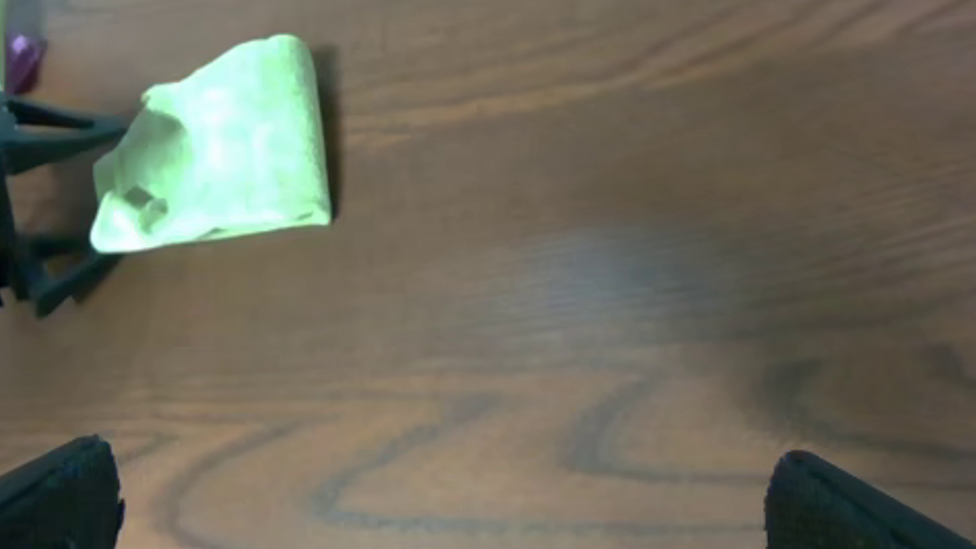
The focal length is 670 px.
Operator: Please say distance from gripper finger tip until the cloth at [211, 174].
Robot: Looks like 0.380 metres.
